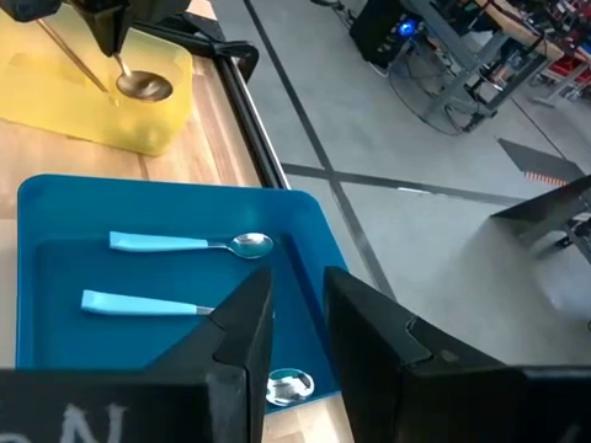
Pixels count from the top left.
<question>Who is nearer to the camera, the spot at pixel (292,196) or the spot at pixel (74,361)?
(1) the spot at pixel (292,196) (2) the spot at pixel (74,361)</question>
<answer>(2)</answer>
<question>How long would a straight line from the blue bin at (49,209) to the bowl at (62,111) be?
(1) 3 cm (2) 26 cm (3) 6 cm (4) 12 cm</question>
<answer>(4)</answer>
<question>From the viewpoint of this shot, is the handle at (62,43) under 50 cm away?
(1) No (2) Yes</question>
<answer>(2)</answer>
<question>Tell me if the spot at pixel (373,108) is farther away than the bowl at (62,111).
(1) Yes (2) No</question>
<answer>(1)</answer>
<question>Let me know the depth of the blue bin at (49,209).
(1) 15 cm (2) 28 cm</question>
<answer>(2)</answer>
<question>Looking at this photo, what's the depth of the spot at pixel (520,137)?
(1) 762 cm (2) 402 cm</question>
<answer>(2)</answer>
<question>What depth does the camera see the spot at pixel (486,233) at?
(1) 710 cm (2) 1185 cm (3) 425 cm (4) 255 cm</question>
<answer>(4)</answer>
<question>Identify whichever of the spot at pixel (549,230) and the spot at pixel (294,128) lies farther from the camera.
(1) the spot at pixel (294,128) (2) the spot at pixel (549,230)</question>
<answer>(2)</answer>
